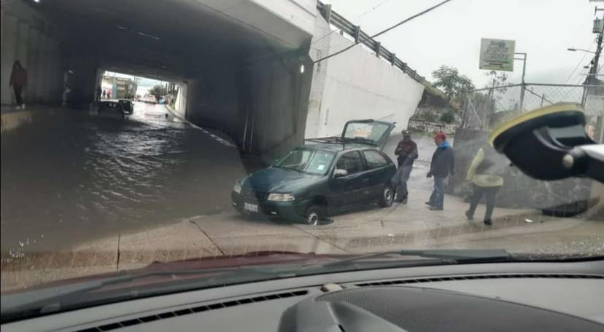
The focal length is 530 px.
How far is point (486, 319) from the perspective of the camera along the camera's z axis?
2.36 metres

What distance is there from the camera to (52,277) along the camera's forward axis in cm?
328

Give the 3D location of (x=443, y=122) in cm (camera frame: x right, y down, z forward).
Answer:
(187, -58, 707)

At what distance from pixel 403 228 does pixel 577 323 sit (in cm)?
352

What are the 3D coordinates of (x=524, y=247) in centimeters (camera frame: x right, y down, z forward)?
(227, 84, 546)

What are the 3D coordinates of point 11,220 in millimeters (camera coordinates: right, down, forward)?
(-1811, 339, 3324)

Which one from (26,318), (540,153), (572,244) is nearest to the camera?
(540,153)

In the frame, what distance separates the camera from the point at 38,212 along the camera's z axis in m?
4.55

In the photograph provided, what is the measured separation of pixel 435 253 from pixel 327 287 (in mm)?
1103

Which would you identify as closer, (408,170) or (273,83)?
(408,170)

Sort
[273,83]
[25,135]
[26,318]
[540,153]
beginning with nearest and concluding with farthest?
[540,153] < [26,318] < [25,135] < [273,83]

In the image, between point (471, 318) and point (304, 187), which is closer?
point (471, 318)

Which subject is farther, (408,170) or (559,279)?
(408,170)

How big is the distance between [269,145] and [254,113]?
5.63ft

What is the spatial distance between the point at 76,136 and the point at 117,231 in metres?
1.36

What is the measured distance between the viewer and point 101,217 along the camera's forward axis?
5.13 m

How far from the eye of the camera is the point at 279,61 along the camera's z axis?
30.0ft

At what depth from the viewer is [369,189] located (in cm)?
622

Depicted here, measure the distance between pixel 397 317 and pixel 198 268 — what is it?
1294 millimetres

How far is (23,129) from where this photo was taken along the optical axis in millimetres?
2973

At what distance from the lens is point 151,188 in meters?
6.28

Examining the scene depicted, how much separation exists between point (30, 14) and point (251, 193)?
2719 mm

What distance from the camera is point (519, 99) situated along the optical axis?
607 cm
